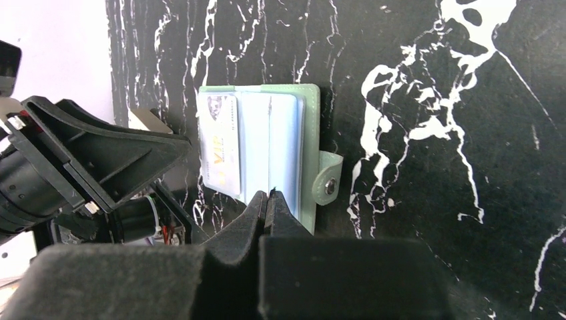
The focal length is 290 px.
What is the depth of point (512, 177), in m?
0.118
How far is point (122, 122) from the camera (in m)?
0.549
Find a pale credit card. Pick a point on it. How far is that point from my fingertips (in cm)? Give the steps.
Where the fingertips would meet: pixel (268, 197), depth ~ 14.9 cm
Pale credit card: pixel (217, 105), depth ~ 25.3 cm
Forward = object depth - fingertip depth = 25.3 - 14.9 = 10.4 cm
Right of the fingertips ~ -5.0 cm
Down from the fingertips ~ -6.8 cm
Straight-line distance = sqrt(forward**2 + right**2 + down**2) = sqrt(10.4**2 + (-5.0)**2 + (-6.8)**2) = 13.4 cm
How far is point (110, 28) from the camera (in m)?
0.518
